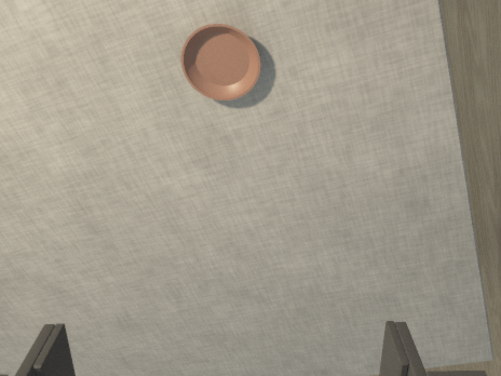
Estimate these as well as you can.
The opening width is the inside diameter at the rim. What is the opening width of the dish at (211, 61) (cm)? 6.0 centimeters.
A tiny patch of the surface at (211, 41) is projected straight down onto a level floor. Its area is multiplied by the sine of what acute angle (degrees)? 89 degrees.
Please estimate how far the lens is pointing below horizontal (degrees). 54 degrees.
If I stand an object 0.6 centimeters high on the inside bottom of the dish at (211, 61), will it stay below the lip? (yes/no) Yes.
